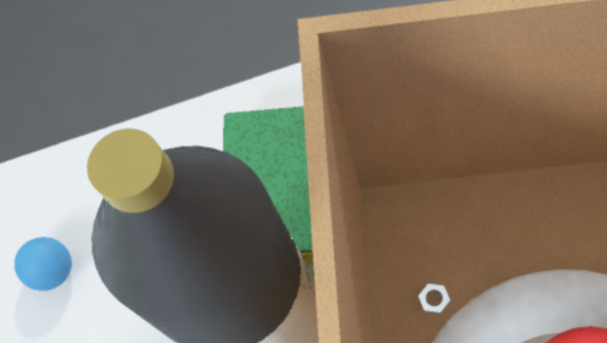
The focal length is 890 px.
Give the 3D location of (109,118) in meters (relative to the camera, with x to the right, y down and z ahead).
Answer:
(-0.382, -0.104, 1.809)

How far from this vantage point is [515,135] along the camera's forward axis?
1.964 ft

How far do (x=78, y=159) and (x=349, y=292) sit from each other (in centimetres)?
32.2

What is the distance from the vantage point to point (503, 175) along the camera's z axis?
65.5cm

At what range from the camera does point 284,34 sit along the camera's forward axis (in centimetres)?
182.3

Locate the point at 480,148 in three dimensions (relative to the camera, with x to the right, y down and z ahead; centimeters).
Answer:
(12.4, -1.6, 61.6)

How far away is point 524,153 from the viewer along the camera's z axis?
627mm

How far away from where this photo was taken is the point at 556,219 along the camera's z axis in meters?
0.635

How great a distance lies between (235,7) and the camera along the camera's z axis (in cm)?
186.7

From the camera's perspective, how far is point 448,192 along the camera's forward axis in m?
0.657

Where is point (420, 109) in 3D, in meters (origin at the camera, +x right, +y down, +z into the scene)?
(0.073, -0.039, 0.558)

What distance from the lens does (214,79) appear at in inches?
71.15

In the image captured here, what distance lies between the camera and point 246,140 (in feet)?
2.177
